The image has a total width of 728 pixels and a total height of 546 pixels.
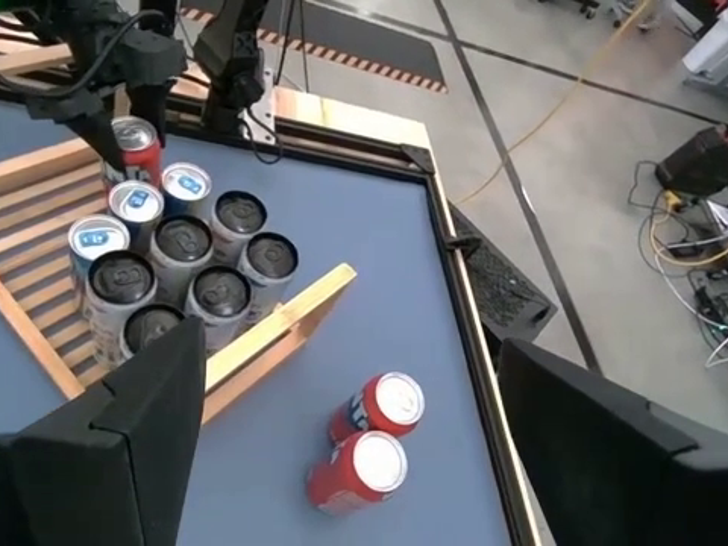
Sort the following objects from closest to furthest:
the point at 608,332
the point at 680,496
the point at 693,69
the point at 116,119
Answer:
1. the point at 680,496
2. the point at 116,119
3. the point at 608,332
4. the point at 693,69

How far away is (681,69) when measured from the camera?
486.8cm

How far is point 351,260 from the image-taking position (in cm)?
73.9

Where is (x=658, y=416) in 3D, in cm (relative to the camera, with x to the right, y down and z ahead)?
(4.5, 2.2, 7.8)

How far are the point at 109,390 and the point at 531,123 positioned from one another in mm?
3402

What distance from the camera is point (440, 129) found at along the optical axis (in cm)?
269.0

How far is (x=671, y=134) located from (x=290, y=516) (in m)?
4.408

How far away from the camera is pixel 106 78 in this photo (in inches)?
18.36

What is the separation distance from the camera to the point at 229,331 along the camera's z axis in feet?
1.453

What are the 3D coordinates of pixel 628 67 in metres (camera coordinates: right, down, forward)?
(2.276, -1.777, 4.354)

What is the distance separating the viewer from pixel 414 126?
0.991 metres

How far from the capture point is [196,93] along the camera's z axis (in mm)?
761

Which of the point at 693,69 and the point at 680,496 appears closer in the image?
the point at 680,496

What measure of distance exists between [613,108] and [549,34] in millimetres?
863

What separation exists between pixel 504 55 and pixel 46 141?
353.6cm

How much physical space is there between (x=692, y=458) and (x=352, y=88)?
106.76 inches

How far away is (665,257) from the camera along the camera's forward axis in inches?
111.48

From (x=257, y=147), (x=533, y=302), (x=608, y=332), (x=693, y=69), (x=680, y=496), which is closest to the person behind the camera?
(x=680, y=496)

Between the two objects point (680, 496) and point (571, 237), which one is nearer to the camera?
point (680, 496)

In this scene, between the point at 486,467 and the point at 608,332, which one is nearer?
the point at 486,467

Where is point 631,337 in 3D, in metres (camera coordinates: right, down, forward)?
(1.220, 0.295, 2.317)

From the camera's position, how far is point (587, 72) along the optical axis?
3788mm

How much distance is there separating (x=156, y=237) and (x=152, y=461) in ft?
1.377
